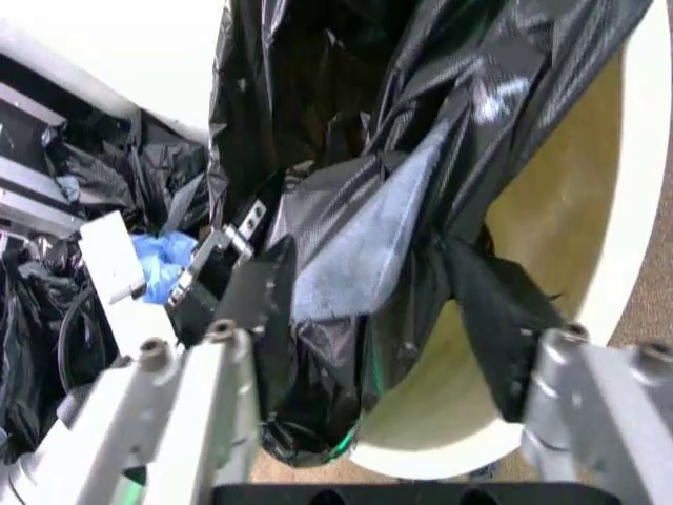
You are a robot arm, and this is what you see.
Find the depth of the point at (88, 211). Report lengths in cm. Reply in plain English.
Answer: Close to 94.9cm.
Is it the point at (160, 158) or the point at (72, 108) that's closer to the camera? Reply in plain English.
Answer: the point at (160, 158)
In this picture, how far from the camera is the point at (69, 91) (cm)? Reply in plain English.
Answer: I'd say 104.8cm.
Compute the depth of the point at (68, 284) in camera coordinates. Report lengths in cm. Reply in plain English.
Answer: I'd estimate 82.1cm.
